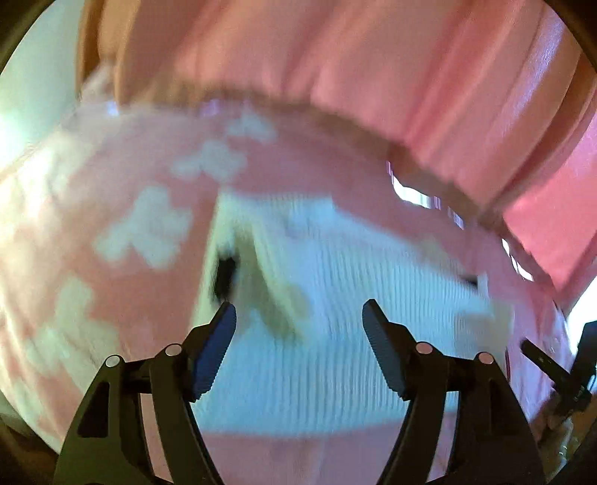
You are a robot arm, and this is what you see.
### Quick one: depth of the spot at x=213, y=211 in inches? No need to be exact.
about 10 in

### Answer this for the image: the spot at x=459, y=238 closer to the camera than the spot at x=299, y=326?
no

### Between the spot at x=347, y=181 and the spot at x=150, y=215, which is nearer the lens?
the spot at x=150, y=215

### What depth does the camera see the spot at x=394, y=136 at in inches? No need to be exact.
about 16 in

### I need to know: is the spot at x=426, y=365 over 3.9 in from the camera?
no

